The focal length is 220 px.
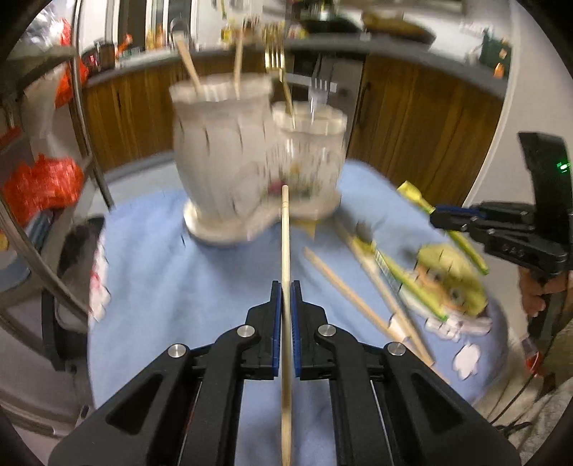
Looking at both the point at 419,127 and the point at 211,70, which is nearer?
the point at 419,127

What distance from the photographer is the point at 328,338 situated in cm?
7.3

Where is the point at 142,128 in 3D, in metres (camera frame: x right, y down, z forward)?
(-0.918, -0.695, 1.097)

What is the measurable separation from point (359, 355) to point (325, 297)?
125 millimetres

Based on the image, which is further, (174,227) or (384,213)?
(384,213)

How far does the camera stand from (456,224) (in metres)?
0.154

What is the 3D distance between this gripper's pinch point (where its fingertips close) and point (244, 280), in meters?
0.071

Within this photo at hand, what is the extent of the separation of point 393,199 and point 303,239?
17.5 centimetres

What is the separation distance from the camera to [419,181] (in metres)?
0.479

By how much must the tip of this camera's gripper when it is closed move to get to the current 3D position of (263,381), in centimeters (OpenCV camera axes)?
(-1.4, 6.9, 0.0)

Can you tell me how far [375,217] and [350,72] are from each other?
547 millimetres

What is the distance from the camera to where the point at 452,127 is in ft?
1.110

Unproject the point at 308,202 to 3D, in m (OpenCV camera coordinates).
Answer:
(0.026, -0.034, 0.230)

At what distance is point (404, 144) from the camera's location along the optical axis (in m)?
0.480

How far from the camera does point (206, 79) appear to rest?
1.096m

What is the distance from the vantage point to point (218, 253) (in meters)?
0.209

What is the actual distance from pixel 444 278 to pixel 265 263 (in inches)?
8.16

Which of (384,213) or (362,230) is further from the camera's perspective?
(384,213)

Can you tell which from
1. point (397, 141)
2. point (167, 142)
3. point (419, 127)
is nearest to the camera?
point (419, 127)

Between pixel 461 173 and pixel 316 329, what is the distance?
20.07 inches

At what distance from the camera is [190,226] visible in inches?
8.25

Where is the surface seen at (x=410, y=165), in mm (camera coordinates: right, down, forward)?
(331, -181, 486)

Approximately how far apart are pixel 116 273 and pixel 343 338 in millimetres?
211

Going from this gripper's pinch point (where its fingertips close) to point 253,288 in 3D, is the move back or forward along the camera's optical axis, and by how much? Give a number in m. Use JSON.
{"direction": "forward", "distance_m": 0.057}

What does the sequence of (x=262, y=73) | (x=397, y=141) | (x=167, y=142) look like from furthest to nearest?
(x=167, y=142) > (x=262, y=73) > (x=397, y=141)

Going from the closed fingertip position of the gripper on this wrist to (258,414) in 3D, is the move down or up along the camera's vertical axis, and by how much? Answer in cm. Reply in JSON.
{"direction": "down", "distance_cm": 8.7}

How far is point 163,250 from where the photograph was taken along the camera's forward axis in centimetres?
20.0
